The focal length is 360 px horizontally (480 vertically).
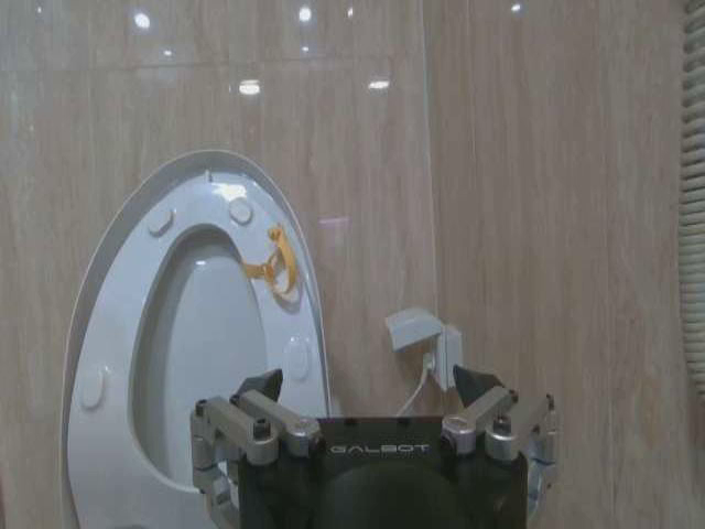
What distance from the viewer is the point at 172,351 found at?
0.574 m

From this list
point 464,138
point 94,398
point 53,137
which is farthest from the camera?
point 53,137

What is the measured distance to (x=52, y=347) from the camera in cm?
79.9

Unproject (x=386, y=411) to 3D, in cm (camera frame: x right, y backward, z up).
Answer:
(6.8, -88.5, -26.4)

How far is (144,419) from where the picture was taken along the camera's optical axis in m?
0.531

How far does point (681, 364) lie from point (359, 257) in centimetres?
64.8

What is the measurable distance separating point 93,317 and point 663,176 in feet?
2.315

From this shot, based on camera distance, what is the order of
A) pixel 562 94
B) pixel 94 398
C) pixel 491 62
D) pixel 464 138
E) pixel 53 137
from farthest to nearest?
pixel 53 137 → pixel 464 138 → pixel 491 62 → pixel 94 398 → pixel 562 94

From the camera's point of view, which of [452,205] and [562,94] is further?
[452,205]

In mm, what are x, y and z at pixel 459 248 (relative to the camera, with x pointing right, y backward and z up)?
(209, -742, 31)

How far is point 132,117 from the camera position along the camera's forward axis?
813 mm

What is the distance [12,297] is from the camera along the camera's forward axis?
0.794 metres

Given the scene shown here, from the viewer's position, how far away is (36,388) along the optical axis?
794mm

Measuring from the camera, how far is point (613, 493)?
37.3 cm

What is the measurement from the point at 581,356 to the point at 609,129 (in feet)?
0.615

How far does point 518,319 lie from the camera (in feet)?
1.772

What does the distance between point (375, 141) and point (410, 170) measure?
102 millimetres

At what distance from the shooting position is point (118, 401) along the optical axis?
50.8cm

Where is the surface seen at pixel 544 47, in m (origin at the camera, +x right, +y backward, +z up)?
(0.235, -0.454, 0.209)

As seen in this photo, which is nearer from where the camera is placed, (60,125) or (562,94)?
(562,94)

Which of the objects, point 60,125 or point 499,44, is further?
point 60,125

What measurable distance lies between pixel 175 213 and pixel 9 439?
62.5 centimetres

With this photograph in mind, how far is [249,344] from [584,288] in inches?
18.72
